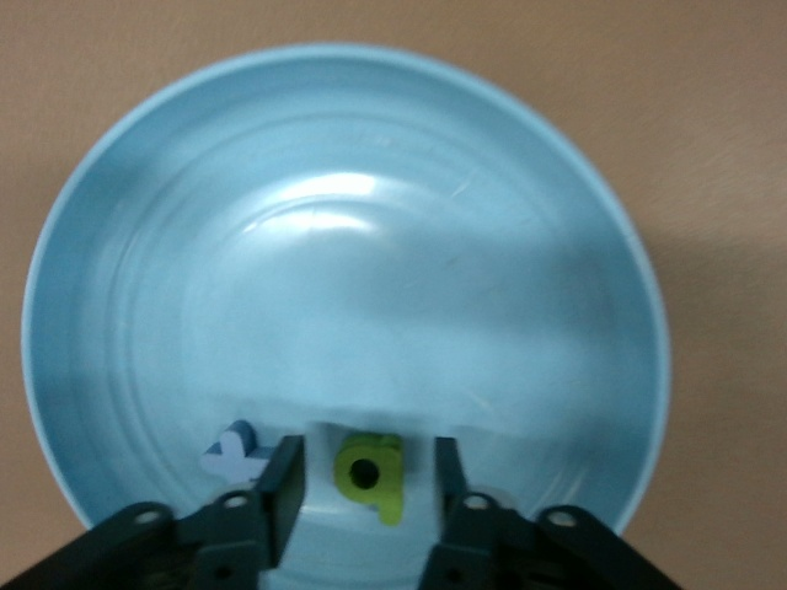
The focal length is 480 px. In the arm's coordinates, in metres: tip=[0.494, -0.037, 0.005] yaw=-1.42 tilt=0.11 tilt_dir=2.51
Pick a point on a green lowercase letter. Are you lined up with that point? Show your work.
Green lowercase letter: at (371, 475)
Going straight down, the gripper lands at: (368, 477)
Gap right in the image: about 0.000 m
Gap up in the image: about -0.001 m
Image right, in the arm's axes = (cos(yaw), sin(yaw)) = (cos(-1.42), sin(-1.42)) = (0.150, -0.989)
Image up, in the arm's axes = (-sin(yaw), cos(yaw)) = (0.989, 0.150)
Move = gap right * image right + gap up * image up = 0.000 * (0.150, -0.989) + (-0.001) * (0.989, 0.150) = (-0.001, 0.000) m
Target = tip + move = (0.494, -0.037) + (-0.001, 0.000) = (0.493, -0.037) m
Distance to move = sqrt((-0.001)^2 + 0.000^2) = 0.001 m
Lined up (within 0.02 m)? 0.001 < 0.02, so yes
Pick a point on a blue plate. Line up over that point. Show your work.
Blue plate: at (346, 246)
Going straight down, the gripper lands at: (368, 477)
Gap right in the image: about -0.006 m
Gap up in the image: about 0.081 m
Image right, in the arm's axes = (cos(yaw), sin(yaw)) = (cos(-1.42), sin(-1.42)) = (0.150, -0.989)
Image up, in the arm's axes = (-sin(yaw), cos(yaw)) = (0.989, 0.150)
Move = gap right * image right + gap up * image up = -0.006 * (0.150, -0.989) + 0.081 * (0.989, 0.150) = (0.079, 0.018) m
Target = tip + move = (0.494, -0.037) + (0.079, 0.018) = (0.573, -0.019) m
Distance to move = sqrt(0.079^2 + 0.018^2) = 0.081 m
Lined up before the move (within 0.02 m)? 0.081 >= 0.02, so no
